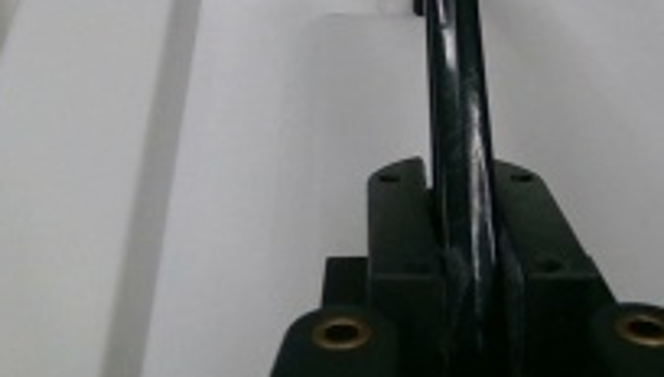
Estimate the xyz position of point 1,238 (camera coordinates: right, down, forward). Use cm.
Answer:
(-5.9, 0.9, 13.2)

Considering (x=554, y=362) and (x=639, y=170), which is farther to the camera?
(x=639, y=170)

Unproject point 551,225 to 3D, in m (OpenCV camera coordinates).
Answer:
(0.026, 0.004, 0.082)

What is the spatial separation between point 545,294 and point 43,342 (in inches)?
3.27

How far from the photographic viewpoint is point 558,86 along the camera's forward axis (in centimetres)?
16.7

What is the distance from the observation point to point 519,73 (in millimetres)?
170

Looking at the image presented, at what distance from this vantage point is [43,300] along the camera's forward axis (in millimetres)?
124

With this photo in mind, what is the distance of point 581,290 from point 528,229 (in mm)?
12

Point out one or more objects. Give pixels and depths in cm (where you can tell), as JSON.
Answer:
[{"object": "handle", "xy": [454, 102], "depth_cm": 9.0}, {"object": "lid", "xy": [320, 151]}]

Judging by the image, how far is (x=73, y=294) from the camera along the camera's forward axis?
12.6 cm

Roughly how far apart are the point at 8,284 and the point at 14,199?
0.067ft

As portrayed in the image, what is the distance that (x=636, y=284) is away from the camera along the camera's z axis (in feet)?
0.447

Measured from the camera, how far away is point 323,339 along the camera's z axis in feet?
0.231

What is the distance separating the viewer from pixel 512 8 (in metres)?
0.178

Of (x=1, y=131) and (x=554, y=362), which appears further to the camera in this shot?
(x=1, y=131)

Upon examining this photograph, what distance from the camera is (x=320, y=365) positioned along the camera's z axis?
65mm

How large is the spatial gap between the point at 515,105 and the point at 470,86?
80mm
